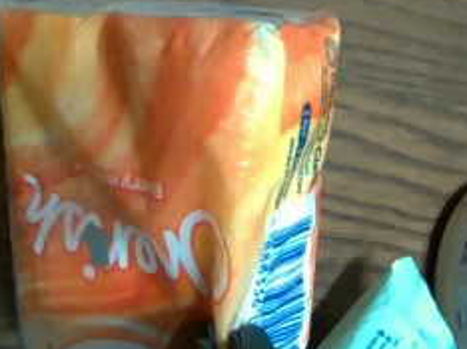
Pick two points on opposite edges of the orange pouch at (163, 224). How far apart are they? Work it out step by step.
Real size ≈ 5.1 cm
Edges: (12, 231), (317, 218)
Size in the image = √((317 − 12)² + (231 − 218)²) = 305 px
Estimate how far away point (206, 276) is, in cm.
9.3
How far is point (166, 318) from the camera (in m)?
0.10
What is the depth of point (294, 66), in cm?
9.4
